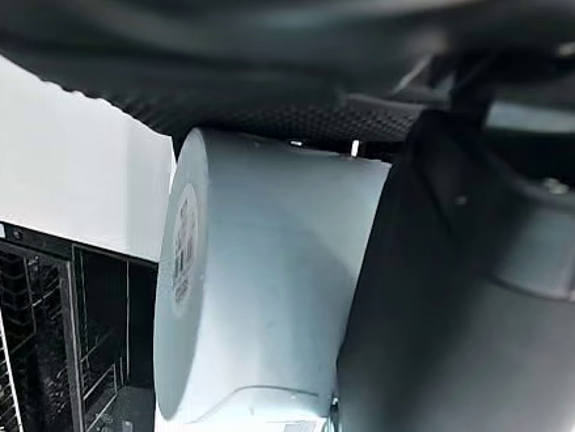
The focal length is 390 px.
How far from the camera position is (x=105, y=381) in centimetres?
44.8

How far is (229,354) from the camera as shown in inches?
2.94

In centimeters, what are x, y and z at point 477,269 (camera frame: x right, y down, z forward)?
(2.3, 0.7, 4.7)

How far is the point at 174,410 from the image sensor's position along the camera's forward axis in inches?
3.20

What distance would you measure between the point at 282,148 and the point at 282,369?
49 millimetres

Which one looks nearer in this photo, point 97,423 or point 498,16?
point 498,16

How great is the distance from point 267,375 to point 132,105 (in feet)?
0.197

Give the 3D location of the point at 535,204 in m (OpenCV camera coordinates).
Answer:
(0.027, -0.001, 0.042)

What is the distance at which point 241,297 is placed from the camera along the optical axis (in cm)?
7.5

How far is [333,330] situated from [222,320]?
0.074 feet

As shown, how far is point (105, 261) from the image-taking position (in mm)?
383

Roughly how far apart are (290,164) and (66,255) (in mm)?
381

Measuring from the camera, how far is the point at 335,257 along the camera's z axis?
0.262 ft

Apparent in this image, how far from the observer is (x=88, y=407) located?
47.6 centimetres

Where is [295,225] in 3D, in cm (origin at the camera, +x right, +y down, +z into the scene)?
(0.2, 0.2, 8.0)

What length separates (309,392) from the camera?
0.250ft

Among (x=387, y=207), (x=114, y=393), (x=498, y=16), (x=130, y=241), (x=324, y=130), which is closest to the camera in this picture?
(x=498, y=16)

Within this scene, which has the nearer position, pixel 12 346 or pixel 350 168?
pixel 350 168

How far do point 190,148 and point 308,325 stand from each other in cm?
5.1

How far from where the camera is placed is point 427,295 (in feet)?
0.176

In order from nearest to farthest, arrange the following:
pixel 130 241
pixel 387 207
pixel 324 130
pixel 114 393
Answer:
pixel 387 207, pixel 324 130, pixel 130 241, pixel 114 393

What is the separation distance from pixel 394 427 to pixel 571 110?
0.050m

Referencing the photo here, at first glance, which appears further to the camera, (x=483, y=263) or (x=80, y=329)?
(x=80, y=329)
